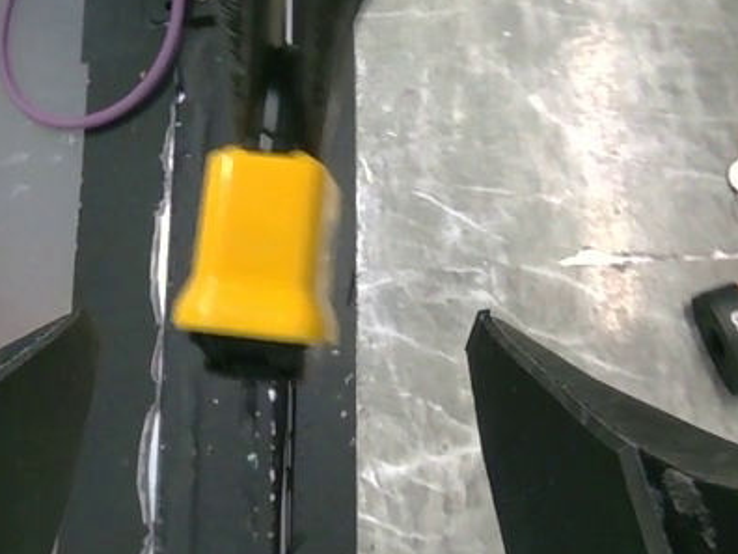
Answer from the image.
Depth of the point at [241, 81] from the viewer? (Unit: inches)
5.5
How far from the camera would you say the point at [505, 146] is? (Unit: inches)
14.8
Need depth of the point at [304, 213] from the camera. (Unit: inches)
5.2
Range to the point at [481, 193]? (Unit: inches)
14.7
Of the point at [49, 181] and the point at [429, 543], which lies nearer to the camera?
point at [429, 543]
